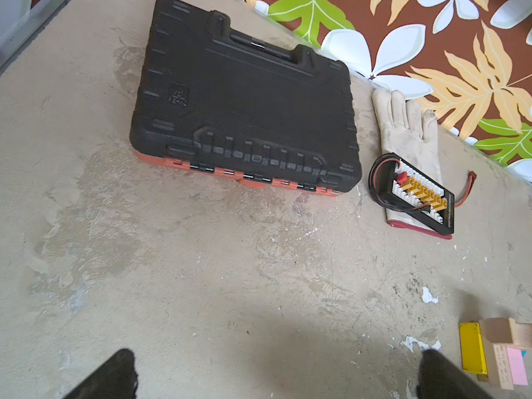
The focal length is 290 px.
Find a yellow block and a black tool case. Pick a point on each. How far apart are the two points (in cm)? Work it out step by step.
Yellow block: at (474, 363), depth: about 38.1 cm
Black tool case: at (243, 112), depth: about 31.5 cm
Gap in the image plane: about 41.6 cm
Depth gap = 38.1 - 31.5 = 6.6 cm
Straight-line distance = sqrt(gap in the image plane^2 + depth gap^2) = sqrt(41.6^2 + 6.6^2) = 42.1 cm
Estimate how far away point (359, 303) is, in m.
0.36
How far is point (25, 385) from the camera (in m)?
0.22
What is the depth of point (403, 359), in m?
0.36
